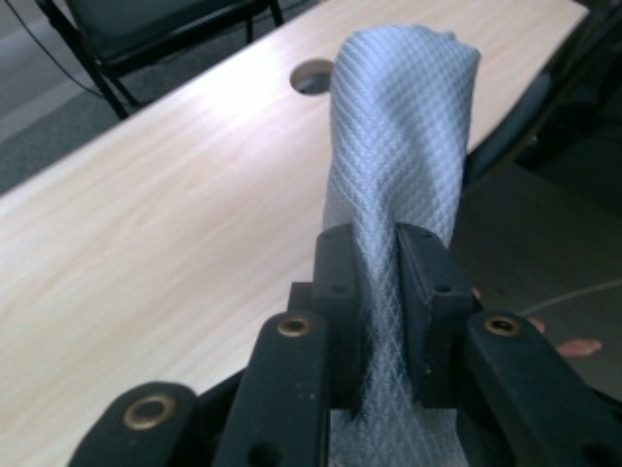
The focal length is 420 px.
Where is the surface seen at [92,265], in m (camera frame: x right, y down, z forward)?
(-0.169, 0.025, 0.335)

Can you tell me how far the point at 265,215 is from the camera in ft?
1.10

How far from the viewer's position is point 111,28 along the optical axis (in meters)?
0.85

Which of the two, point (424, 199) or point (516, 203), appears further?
point (516, 203)

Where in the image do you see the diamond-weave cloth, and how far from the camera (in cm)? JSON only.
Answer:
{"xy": [399, 158], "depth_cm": 11.0}

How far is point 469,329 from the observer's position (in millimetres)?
69

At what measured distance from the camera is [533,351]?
0.06m

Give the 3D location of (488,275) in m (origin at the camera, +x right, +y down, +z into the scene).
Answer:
(0.124, 0.029, 0.287)

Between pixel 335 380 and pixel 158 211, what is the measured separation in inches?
11.98

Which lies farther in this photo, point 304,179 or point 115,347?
point 304,179

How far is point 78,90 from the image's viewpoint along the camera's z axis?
1.42 metres

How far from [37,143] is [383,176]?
1517 millimetres

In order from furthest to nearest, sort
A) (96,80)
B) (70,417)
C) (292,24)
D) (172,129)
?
(96,80)
(292,24)
(172,129)
(70,417)

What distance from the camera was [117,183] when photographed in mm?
369

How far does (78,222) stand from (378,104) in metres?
0.32

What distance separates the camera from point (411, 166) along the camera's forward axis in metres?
0.11

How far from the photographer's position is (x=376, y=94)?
116 millimetres

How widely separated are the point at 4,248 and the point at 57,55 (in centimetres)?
123.5
